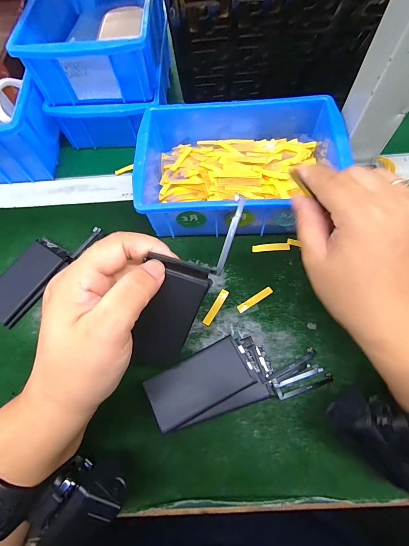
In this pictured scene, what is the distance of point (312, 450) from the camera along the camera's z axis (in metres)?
0.23

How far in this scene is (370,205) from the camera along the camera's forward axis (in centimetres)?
15.7

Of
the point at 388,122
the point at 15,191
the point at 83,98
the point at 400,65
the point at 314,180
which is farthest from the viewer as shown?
the point at 15,191

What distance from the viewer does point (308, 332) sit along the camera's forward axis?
0.873ft

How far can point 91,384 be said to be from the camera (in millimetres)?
144

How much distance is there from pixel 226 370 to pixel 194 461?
2.94 inches

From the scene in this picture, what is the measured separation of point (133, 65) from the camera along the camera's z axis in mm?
280

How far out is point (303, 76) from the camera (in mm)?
347

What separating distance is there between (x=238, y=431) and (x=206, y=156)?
0.28 m

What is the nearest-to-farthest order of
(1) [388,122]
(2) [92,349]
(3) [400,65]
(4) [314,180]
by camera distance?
1. (2) [92,349]
2. (4) [314,180]
3. (3) [400,65]
4. (1) [388,122]

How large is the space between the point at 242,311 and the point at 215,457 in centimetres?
12.4

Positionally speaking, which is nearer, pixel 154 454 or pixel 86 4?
pixel 154 454

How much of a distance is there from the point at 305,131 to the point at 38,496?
15.54 inches

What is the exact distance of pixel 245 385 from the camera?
0.23 meters

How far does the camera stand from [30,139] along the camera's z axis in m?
0.31

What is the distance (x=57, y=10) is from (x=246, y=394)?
47.6 centimetres

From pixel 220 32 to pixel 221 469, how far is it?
38.5 centimetres

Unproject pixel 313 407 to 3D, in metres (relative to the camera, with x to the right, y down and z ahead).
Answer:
(0.091, 0.113, 0.240)

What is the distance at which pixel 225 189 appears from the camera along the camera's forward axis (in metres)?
0.30

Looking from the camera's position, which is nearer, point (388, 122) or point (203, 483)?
point (203, 483)

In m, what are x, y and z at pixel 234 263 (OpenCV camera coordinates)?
(0.031, -0.010, 0.299)

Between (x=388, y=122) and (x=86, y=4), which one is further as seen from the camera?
(x=86, y=4)

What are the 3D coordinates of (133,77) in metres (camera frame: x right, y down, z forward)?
(-0.073, -0.199, 0.292)
